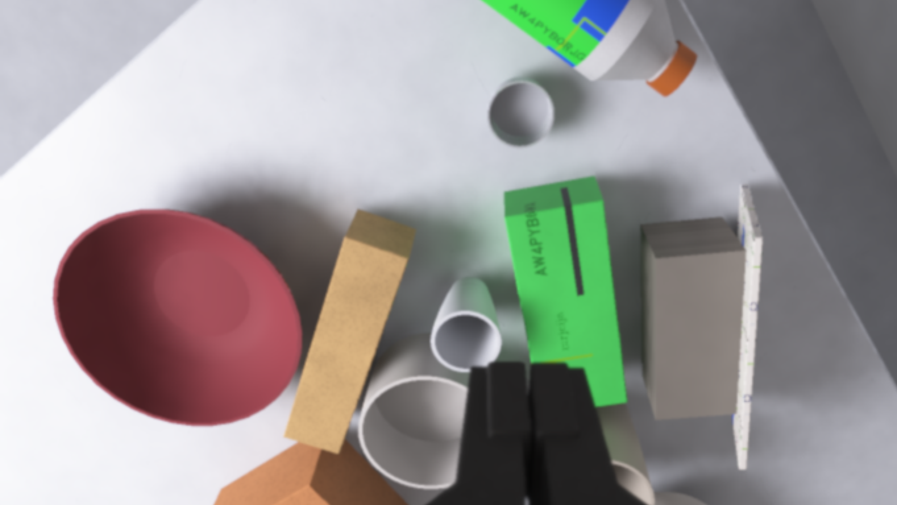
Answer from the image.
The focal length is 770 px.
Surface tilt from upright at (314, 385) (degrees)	90
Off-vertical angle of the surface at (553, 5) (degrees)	72
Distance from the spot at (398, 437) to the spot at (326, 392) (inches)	3
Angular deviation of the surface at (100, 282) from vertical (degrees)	40
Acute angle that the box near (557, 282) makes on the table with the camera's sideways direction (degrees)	78
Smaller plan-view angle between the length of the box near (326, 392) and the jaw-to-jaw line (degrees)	70
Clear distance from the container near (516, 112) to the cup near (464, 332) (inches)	4
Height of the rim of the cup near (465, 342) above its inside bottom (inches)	3
